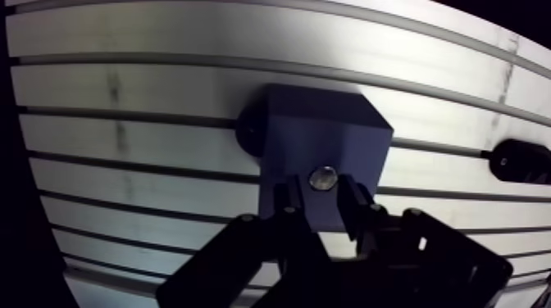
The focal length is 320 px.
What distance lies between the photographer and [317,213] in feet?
0.656

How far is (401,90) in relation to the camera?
0.770ft

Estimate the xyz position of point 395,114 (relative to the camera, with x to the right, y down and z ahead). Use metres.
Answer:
(0.109, -0.035, 0.242)

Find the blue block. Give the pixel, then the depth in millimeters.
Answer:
(327,122), 172 millimeters

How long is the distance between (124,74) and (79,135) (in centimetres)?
8.0

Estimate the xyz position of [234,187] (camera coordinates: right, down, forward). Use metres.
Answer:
(-0.026, 0.027, 0.280)

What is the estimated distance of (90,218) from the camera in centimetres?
30.4

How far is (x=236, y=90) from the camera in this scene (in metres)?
0.237

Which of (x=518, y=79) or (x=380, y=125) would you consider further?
(x=518, y=79)

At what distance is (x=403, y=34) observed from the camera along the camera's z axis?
8.28 inches

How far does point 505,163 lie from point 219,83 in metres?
0.284

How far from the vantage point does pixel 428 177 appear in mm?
270

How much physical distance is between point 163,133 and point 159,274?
19.2 cm

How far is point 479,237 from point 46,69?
504mm

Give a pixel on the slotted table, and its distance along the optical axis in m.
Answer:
(164, 91), 0.237 m

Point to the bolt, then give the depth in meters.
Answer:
(322, 177), 0.189 meters

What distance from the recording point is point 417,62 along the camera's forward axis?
8.65 inches

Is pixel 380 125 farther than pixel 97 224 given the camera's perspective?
No

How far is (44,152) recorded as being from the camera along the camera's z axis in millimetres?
272

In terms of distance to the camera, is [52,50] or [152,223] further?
[152,223]
